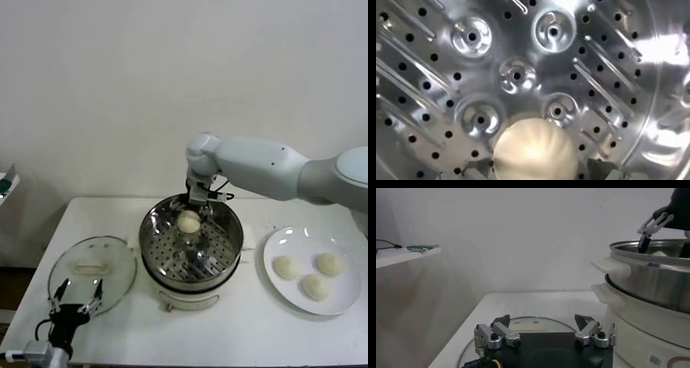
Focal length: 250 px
Distance of the point at <384, 104> from the lens? A rough figure will do. That's 21 cm.
Guess how far the point at <400, 166> is from the lens. A rough figure will do. The camera is 24 cm from the point at <400, 166>.
how far away is the point at <521, 42> from the camera in this shot
A rough figure will do. 23 cm or so.
What's the depth to the point at <397, 107>? A rough figure will do. Roughly 21 cm.
